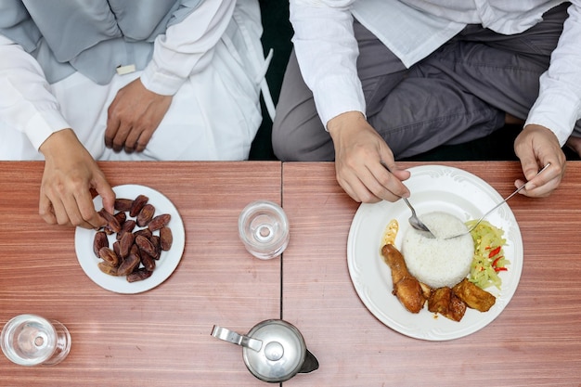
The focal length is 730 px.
Say which is nearer to the lens: the surface at (552, 109) or the stainless steel teapot. stainless steel teapot
So which is further, the surface at (419, 1) or the surface at (466, 305)? surface at (419, 1)
Less than 300 cm between the lens and the steamed rice portion? yes
Give the depth of the surface at (488, 238) relative to the camera. Give it in cm. 113.2
What's the z-distance of the white dinner plate located at (429, 200) from the camera (cm)? 117.1
